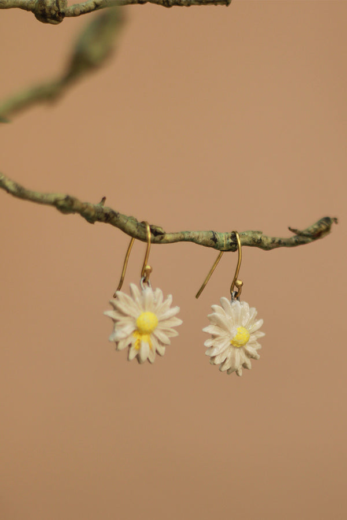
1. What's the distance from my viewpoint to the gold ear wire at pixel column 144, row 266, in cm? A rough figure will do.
22
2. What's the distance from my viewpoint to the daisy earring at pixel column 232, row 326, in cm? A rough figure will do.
23
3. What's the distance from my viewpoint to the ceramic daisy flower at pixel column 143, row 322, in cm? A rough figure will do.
21
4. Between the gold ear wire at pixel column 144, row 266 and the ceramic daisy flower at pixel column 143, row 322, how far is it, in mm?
15
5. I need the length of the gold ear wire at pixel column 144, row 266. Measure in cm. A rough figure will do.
2
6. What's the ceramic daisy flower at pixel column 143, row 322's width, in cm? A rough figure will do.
2
